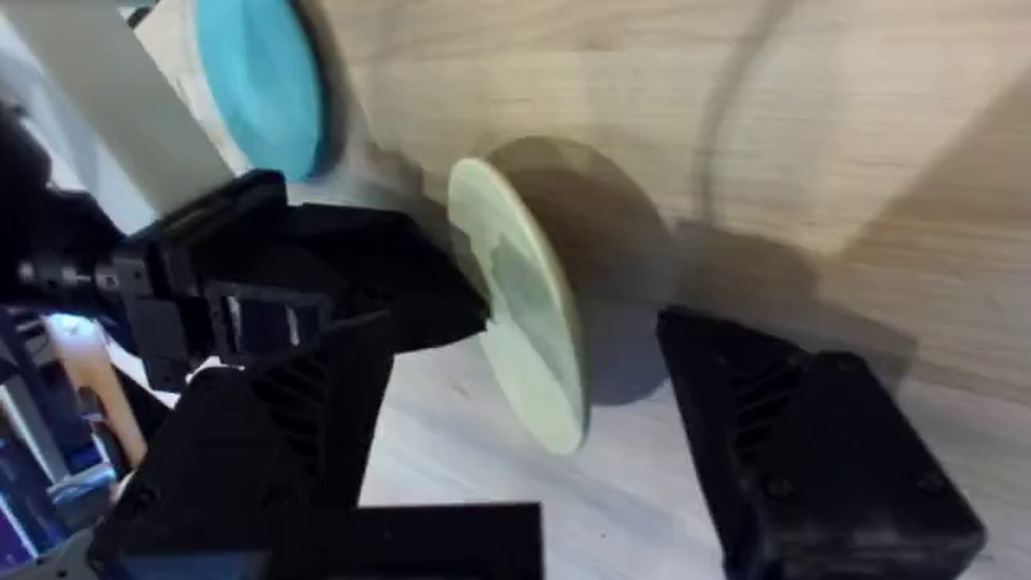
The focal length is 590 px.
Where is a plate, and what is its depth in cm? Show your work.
Pixel: (524, 314)
Opposite edges: (483, 160), (563, 454)
Size in pixels = sqrt((563 - 483)**2 + (454 - 160)**2) = 305 px
True size ~ 10.7 cm
Distance from the camera = focal length * true size / size in pixels = 590 * 10.7 / 305 = 20.7 cm
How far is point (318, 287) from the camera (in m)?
0.21
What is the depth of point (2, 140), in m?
0.22
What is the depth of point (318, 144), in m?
0.30
